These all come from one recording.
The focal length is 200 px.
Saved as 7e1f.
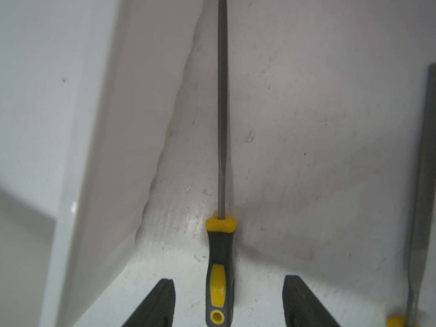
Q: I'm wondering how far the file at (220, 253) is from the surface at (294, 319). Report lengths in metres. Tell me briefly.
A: Around 0.053 metres.
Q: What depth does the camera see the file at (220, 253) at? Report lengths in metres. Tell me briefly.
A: Somewhere near 0.110 metres.
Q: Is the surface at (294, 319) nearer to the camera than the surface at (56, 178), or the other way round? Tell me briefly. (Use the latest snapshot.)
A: The surface at (294, 319) is nearer.
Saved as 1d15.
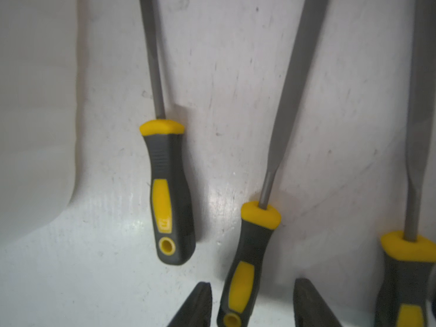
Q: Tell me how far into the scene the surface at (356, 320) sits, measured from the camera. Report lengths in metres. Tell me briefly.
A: Depth: 0.086 metres.
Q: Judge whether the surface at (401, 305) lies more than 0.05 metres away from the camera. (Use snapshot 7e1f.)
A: yes
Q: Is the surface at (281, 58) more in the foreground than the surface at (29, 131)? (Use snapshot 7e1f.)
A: yes
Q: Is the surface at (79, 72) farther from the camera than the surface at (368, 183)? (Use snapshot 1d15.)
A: yes
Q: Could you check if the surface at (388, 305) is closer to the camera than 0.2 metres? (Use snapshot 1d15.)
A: yes
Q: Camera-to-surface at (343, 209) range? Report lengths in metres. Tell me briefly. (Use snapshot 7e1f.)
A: About 0.106 metres from the camera.
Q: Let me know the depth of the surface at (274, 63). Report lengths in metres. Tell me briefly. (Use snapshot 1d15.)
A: Approximately 0.076 metres.
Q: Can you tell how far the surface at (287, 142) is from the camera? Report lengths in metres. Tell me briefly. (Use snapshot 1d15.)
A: About 0.079 metres.
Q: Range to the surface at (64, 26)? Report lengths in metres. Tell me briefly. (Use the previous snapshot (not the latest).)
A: 0.113 metres, roughly.
